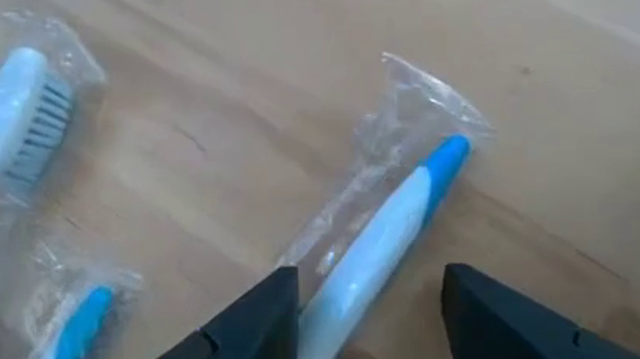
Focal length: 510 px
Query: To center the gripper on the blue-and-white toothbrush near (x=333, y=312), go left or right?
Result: left
